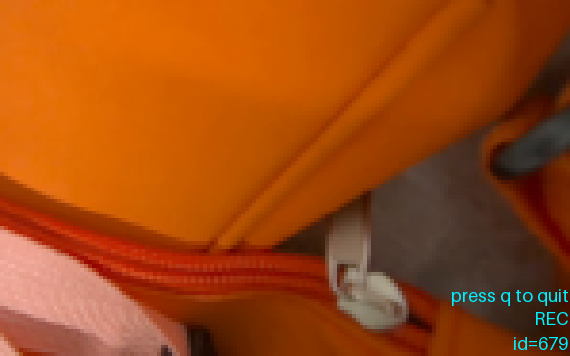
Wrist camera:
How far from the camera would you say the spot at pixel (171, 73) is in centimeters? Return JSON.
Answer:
{"result_cm": 6.8}
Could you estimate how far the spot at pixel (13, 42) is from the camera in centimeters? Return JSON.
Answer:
{"result_cm": 6.7}
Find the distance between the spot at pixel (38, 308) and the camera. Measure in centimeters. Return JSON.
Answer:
{"result_cm": 8.9}
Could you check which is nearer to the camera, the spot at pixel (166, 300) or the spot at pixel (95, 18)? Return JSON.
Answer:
{"result": "spot at pixel (95, 18)"}
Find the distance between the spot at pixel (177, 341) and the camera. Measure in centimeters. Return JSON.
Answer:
{"result_cm": 8.2}
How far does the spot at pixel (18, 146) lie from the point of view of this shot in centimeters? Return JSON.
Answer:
{"result_cm": 7.6}
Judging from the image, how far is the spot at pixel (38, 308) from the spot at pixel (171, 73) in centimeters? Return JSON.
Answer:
{"result_cm": 7.2}
